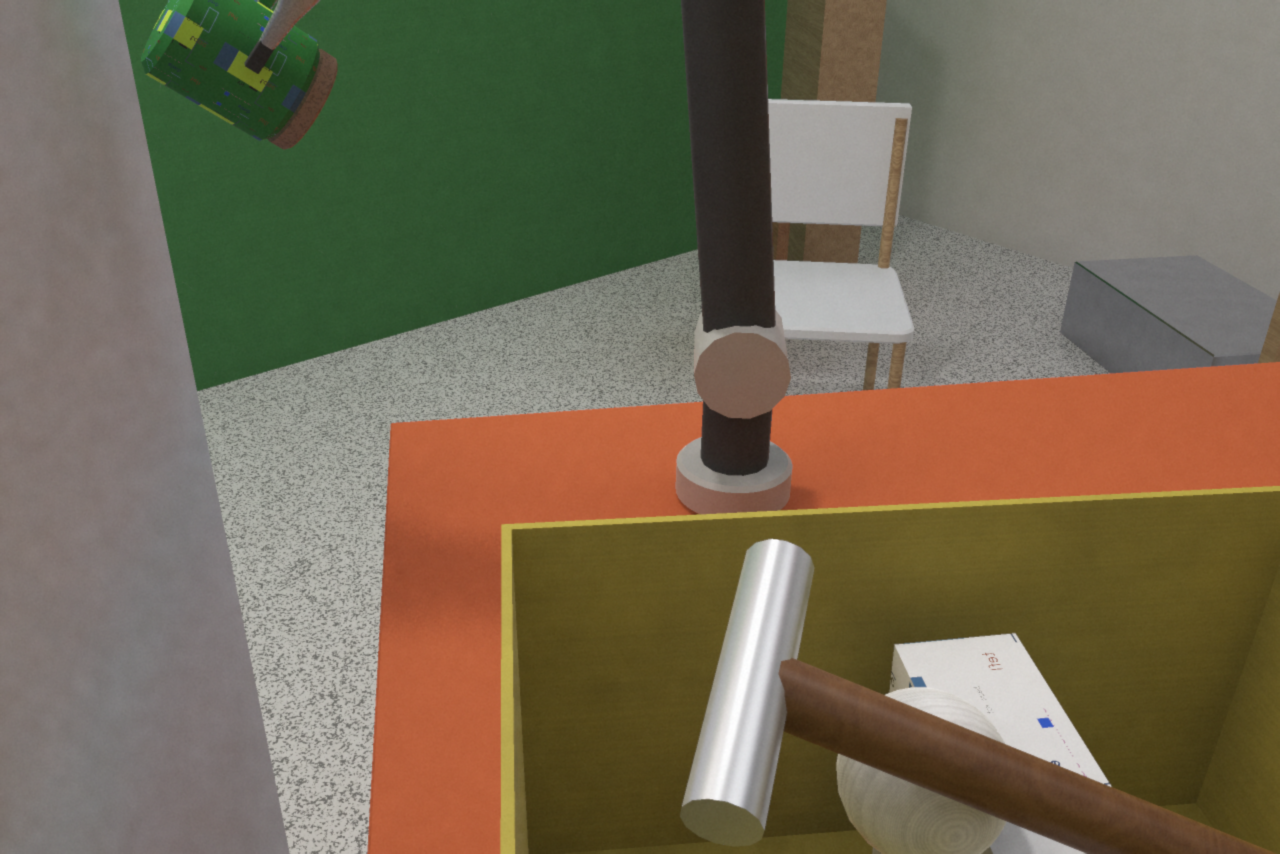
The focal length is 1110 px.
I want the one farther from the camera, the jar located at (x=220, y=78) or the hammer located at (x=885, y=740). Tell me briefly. The jar lies farther out.
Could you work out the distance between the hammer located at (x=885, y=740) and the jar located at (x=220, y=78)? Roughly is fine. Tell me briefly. 64 cm or so.
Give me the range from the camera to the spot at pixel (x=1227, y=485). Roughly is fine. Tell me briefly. It's 98 cm away.
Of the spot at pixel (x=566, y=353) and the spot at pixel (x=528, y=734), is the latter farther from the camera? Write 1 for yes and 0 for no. 0
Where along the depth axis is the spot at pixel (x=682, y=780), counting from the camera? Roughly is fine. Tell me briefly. It's about 60 cm away.
